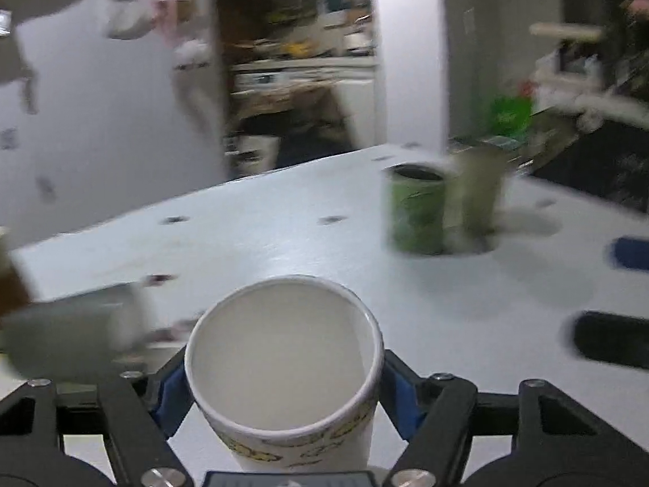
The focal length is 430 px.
1. If the camera's view of one object were obstructed by the other after lining them up, which would be getting obstructed, the white paper cup near x=281, y=336 or the green cup near x=417, y=184?
the green cup
2. For an observer opposite the camera and looking at it, does the white paper cup near x=281, y=336 appear to the left of the green cup near x=417, y=184?
no
3. If the frame were rotated by two half-turns, where would the white paper cup near x=281, y=336 sit relative to the green cup near x=417, y=184, right or left?
left
4. Which would a tape measure from the camera show a bigger reading for, the green cup near x=417, y=184 or the white paper cup near x=281, y=336?
the green cup
